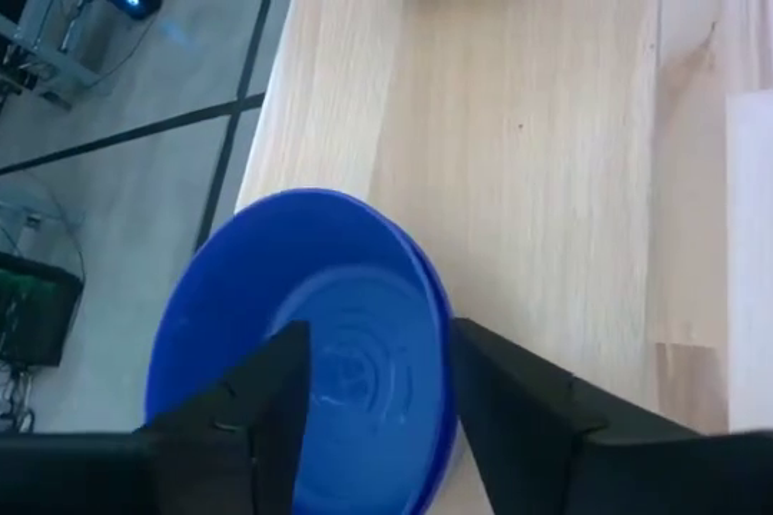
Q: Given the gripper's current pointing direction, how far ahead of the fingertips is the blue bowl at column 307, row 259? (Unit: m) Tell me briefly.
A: About 0.093 metres, forward only.
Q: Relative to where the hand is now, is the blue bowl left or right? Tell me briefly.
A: It's left for the blue bowl.
